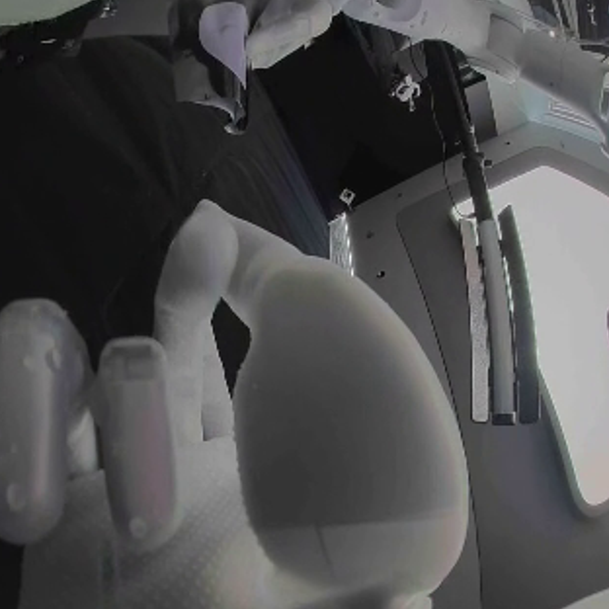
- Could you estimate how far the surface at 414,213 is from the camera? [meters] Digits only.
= 2.334
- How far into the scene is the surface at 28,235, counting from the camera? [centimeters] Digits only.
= 33.4
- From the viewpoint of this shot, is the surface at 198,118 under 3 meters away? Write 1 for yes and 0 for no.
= 1
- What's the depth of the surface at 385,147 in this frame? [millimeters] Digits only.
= 2498
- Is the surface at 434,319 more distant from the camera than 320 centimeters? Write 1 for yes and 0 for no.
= 0
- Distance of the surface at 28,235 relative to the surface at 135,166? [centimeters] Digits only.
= 41.6
